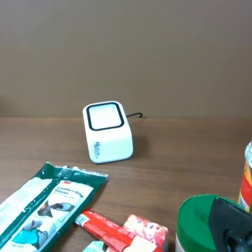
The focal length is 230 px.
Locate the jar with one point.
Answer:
[205,225]

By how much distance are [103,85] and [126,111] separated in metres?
0.097

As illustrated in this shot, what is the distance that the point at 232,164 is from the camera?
42.9cm

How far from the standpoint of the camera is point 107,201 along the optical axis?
0.357 metres

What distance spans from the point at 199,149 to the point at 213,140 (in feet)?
0.166

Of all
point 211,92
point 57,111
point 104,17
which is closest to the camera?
point 104,17

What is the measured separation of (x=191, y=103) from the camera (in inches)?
23.94

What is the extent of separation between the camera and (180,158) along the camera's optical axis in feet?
1.494

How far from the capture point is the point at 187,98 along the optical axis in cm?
60.3

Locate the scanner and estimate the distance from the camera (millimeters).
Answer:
[107, 132], 440 millimeters

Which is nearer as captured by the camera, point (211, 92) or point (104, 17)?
point (104, 17)

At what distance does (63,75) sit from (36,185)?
1.161ft

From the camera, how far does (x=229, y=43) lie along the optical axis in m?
0.530

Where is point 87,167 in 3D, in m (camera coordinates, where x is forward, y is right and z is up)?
(0.444, -0.078, -0.082)

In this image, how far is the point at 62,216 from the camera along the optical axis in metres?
0.306

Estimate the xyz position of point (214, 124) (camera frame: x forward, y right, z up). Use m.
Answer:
(0.575, 0.211, 0.003)

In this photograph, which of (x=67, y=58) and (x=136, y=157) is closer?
(x=136, y=157)

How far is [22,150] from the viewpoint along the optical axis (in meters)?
0.517

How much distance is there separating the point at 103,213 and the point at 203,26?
44.5 centimetres
